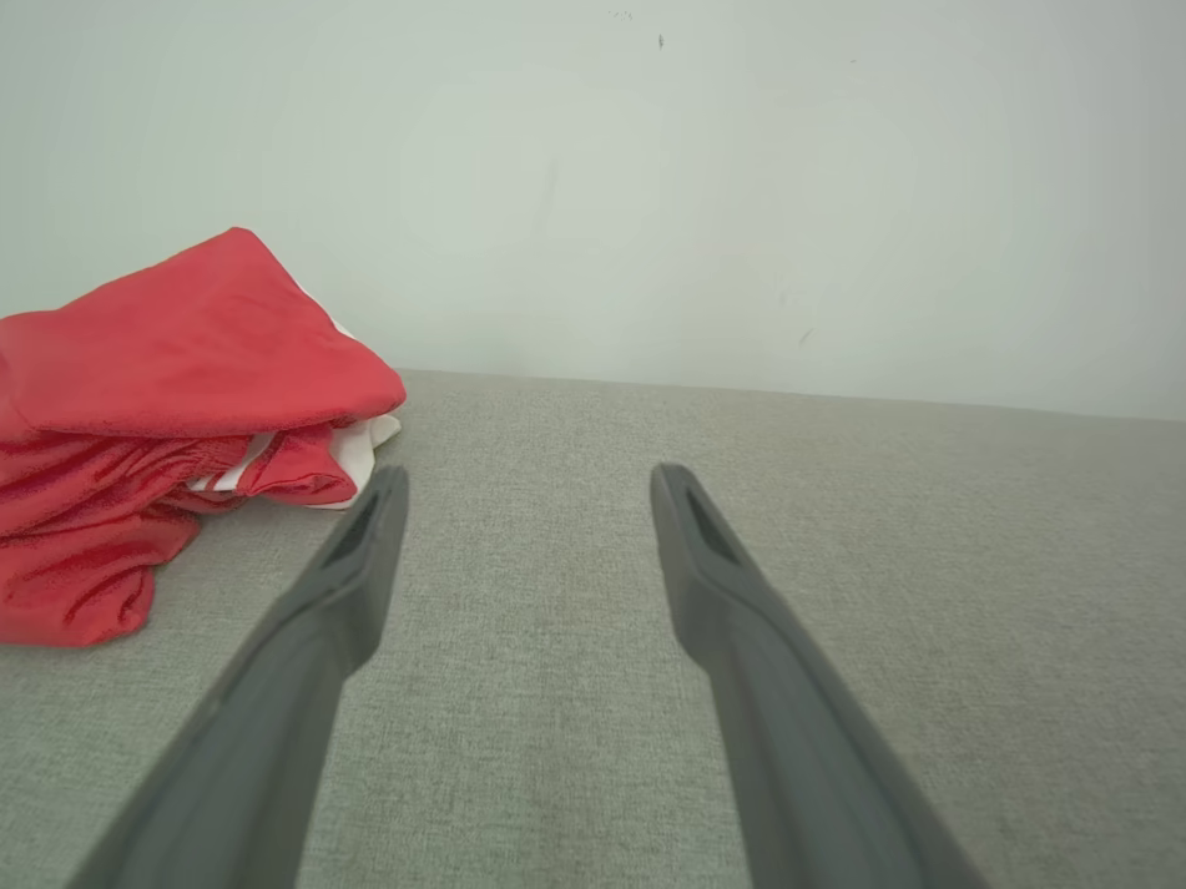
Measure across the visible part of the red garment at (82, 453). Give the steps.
True size ≈ 12.6 cm
Edges: (1, 321), (151, 565)
Size in the image = √((151 - 1)² + (565 - 321)²) = 286 px
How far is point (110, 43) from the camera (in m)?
0.514
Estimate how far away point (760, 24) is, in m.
0.491
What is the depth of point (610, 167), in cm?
55.1
